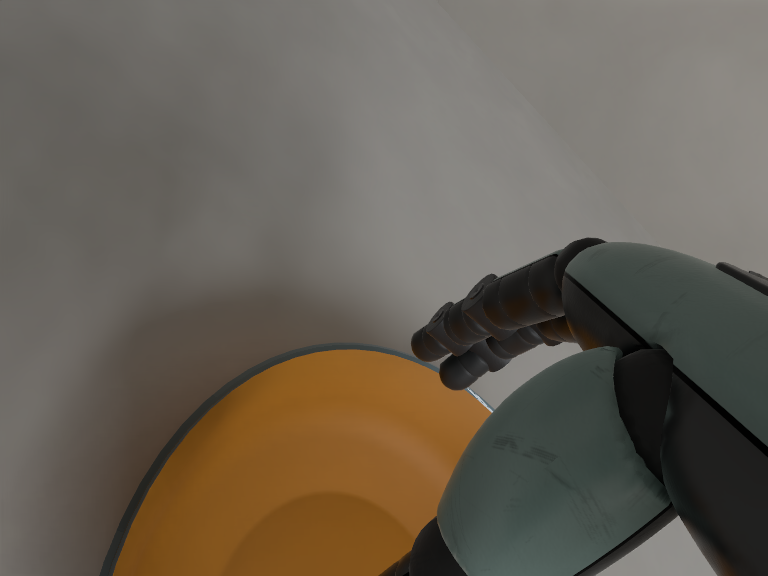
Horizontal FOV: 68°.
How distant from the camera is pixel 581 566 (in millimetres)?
75

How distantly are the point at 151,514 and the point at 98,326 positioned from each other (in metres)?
0.082

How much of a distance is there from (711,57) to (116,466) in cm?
93.9

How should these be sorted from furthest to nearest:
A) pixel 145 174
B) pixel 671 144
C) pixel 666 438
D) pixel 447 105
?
pixel 671 144 → pixel 447 105 → pixel 145 174 → pixel 666 438

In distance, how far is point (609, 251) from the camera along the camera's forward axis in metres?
0.103

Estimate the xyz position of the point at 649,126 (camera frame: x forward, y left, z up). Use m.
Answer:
(0.909, -0.423, 0.257)

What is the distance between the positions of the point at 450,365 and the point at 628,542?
0.111 m

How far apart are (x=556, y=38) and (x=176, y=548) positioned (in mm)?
914

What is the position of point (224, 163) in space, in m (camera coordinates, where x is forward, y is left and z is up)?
(0.285, 0.080, 0.062)

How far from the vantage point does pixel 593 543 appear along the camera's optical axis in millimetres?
73

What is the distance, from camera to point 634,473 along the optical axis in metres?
0.070

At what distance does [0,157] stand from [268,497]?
0.161m

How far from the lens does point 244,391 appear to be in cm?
17.8

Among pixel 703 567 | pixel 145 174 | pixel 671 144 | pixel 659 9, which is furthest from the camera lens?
pixel 671 144

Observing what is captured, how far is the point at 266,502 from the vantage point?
0.204m

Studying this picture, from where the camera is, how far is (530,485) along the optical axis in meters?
0.075

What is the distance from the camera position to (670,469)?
0.065m

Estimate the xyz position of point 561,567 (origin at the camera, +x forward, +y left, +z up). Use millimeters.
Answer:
(75, -23, -37)

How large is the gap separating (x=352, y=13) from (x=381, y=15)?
0.042 m

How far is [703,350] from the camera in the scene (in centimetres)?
6.8

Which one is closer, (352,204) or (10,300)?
(10,300)

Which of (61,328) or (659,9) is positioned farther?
(659,9)

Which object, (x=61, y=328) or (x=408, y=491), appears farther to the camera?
(x=408, y=491)
